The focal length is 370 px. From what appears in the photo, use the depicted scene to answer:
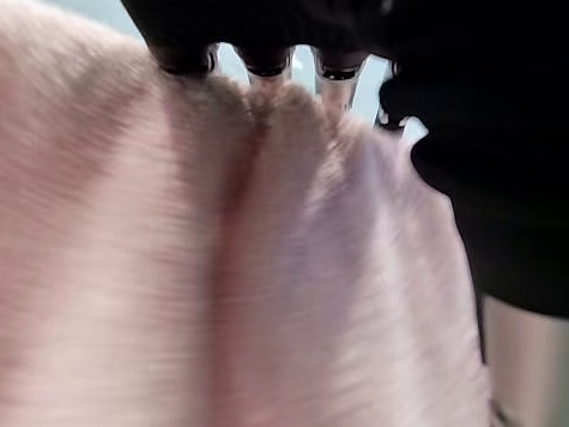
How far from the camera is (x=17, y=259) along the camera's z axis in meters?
0.144

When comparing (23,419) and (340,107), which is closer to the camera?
(23,419)

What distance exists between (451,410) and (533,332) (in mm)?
121

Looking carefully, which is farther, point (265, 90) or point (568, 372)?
point (265, 90)

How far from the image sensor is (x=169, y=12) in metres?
0.078

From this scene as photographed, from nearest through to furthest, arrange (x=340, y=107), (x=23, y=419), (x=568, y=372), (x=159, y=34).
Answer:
1. (x=568, y=372)
2. (x=159, y=34)
3. (x=23, y=419)
4. (x=340, y=107)

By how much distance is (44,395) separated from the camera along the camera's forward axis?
128 millimetres

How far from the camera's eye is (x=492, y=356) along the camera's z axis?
7.6 centimetres

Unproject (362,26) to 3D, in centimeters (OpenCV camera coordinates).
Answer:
(1.3, -3.1, 6.2)

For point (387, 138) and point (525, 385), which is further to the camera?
point (387, 138)

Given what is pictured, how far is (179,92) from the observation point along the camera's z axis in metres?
0.140

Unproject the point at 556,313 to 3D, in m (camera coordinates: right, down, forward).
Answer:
(0.044, 0.016, 0.058)

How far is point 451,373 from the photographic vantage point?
0.168 meters

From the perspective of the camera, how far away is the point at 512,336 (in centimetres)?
6.7

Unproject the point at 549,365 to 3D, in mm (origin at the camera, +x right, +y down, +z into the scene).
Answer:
(47, 27, 65)

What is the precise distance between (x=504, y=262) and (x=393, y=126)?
11.0cm

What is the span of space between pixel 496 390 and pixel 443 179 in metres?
0.050

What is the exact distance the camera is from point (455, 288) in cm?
17.9

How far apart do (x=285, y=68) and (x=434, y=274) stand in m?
0.118

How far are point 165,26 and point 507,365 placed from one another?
99mm

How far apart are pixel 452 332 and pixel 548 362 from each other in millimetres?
118

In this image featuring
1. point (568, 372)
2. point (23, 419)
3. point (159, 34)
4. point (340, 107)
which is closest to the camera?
point (568, 372)

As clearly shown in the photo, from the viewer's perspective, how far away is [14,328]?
137mm
